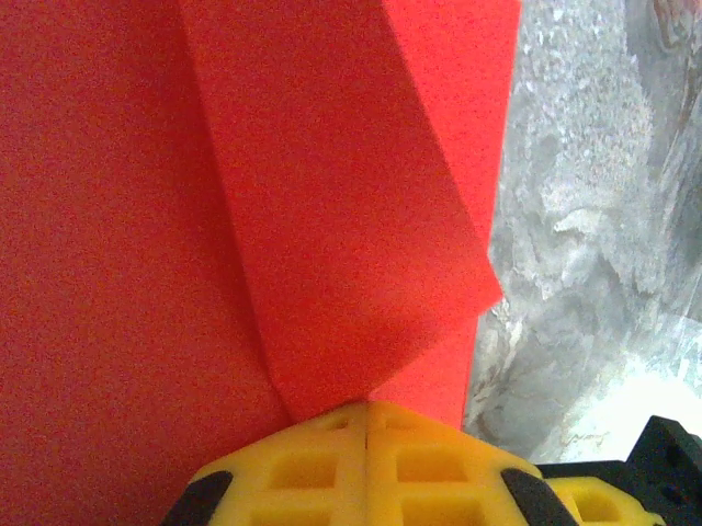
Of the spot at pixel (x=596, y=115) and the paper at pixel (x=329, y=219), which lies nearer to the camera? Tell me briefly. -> It's the paper at pixel (x=329, y=219).
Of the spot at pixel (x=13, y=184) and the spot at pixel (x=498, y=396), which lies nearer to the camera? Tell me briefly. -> It's the spot at pixel (x=13, y=184).
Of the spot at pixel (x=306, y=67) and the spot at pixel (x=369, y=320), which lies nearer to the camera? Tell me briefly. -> It's the spot at pixel (x=306, y=67).
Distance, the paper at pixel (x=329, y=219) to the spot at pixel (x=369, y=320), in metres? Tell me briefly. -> Looks like 0.023 meters.
